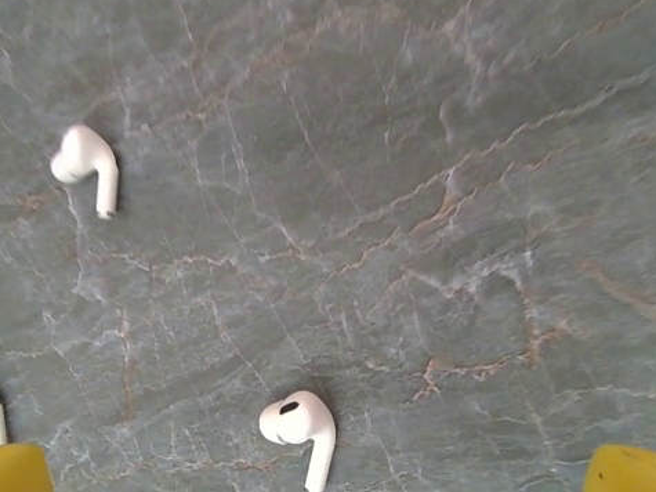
**Which is at less depth: the grey table at column 489, row 147 or point column 95, row 361? Tell me briefly.**
The grey table at column 489, row 147 is closer.

**Which is at less depth: point column 533, row 143 or point column 194, row 469? Tell me briefly.**
Point column 533, row 143 is closer.

**How far from the camera would you say point column 218, row 252 is? Report lengths in centimetres. Tell me briefly.**
The camera is 18.2 cm from point column 218, row 252.

**Find the depth of point column 239, row 317. Report lengths in centimetres. Tell me briefly.**
Roughly 17.9 cm from the viewpoint.

